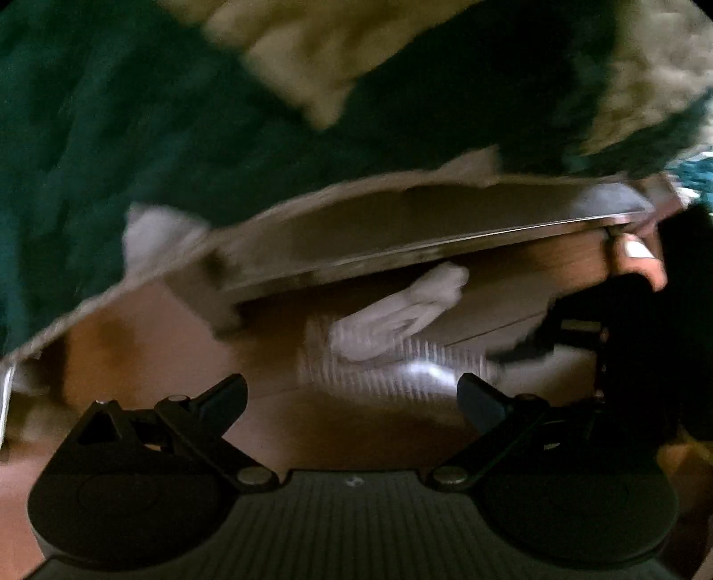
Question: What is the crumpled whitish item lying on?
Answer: The crumpled whitish item is lying on the brown wooden floor.

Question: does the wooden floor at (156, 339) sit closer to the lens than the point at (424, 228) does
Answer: nope

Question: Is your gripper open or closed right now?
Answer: It is open.

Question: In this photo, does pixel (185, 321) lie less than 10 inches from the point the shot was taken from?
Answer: nope

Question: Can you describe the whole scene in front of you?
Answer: You are looking down at a brown wooden floor beside a low piece of furniture draped with a dark green and tan quilted cloth. A crumpled whitish item lies on the floor near the furniture's edge, next to a blurry, pale ridged or bristly shape. Your dark gripper is at the bottom of the view, and there is a dark shape on the right with what looks like part of a hand or foot near it.

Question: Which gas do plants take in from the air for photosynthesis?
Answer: Carbon dioxide

